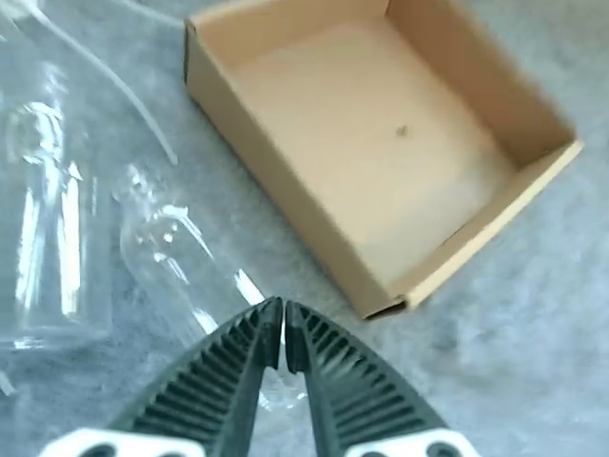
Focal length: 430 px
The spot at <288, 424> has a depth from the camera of 6.9 in.
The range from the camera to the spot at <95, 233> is 7.1 in.
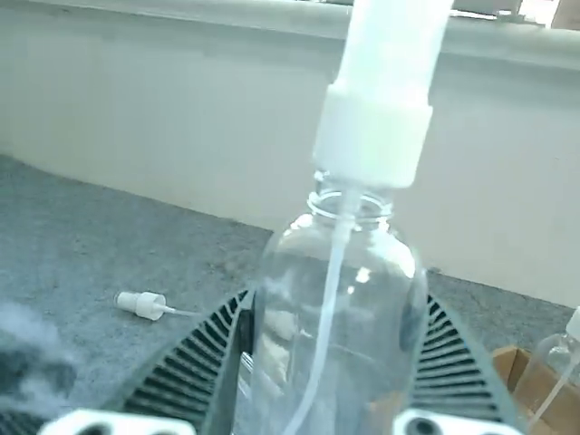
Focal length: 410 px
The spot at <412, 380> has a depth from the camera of 3.7 in.
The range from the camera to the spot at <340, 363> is 4.2 in.
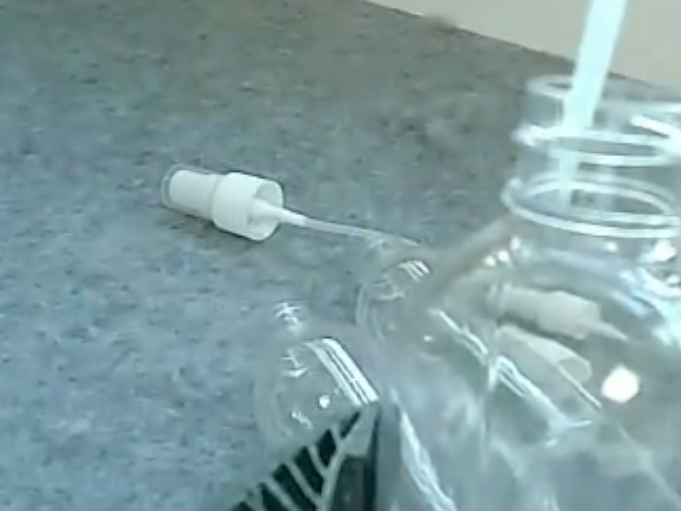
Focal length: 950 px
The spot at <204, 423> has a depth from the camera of 11.5 in.
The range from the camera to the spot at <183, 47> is 19.1 in.
